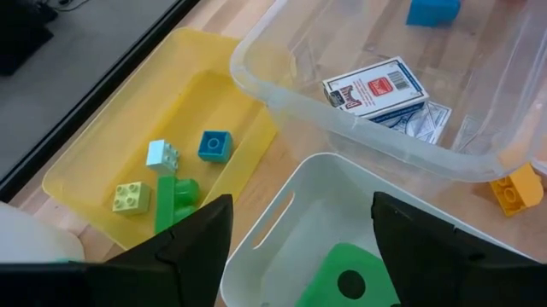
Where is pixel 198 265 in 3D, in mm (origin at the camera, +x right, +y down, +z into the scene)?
(-20, 29, 72)

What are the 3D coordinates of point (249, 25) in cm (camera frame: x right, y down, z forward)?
(-4.3, -21.2, 44.5)

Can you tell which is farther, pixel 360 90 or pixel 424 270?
pixel 360 90

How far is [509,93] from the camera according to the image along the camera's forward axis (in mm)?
305

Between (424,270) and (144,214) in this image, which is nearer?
(424,270)

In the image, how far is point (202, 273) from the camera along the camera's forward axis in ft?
0.243

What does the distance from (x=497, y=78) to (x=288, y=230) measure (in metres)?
0.297

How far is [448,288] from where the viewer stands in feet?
0.211

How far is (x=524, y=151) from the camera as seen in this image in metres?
0.139

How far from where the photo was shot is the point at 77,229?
1.079ft

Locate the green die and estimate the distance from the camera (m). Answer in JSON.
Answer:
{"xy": [350, 277], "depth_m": 0.189}

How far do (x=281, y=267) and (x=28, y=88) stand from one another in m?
2.493

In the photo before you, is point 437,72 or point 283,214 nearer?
point 283,214

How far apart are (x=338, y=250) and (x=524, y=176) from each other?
0.178 metres

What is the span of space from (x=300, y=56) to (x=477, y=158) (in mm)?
299

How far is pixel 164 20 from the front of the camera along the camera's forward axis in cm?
46.6

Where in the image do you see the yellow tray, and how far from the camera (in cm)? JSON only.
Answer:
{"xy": [103, 153], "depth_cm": 34.2}

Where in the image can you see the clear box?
[479,162]

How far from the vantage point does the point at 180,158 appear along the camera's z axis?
13.73 inches

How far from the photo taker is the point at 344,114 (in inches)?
6.64
